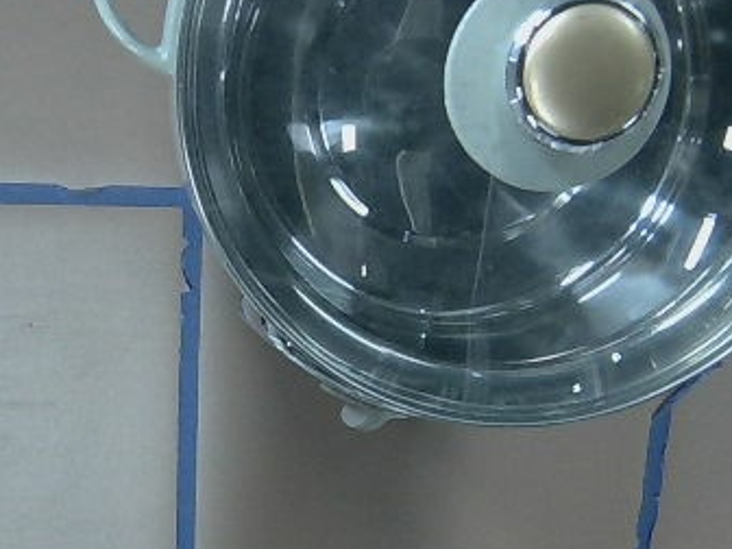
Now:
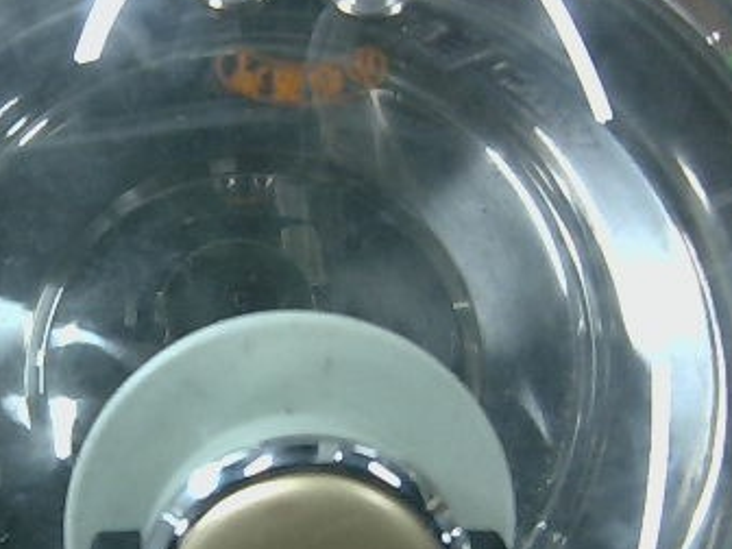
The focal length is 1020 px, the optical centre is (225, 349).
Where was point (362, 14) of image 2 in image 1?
out of view
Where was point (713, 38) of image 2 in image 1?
out of view
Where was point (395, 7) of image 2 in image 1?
out of view
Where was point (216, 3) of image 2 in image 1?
out of view
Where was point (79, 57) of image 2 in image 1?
out of view
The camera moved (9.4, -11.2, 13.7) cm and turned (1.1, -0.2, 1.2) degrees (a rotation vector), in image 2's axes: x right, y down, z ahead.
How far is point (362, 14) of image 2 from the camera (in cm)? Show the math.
Same point in image 1: out of view, so can't triangulate
Depth by eye ≈ 19.9 cm
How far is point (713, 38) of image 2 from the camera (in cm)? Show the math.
Same point in image 1: out of view, so can't triangulate
Depth by eye ≈ 18.5 cm
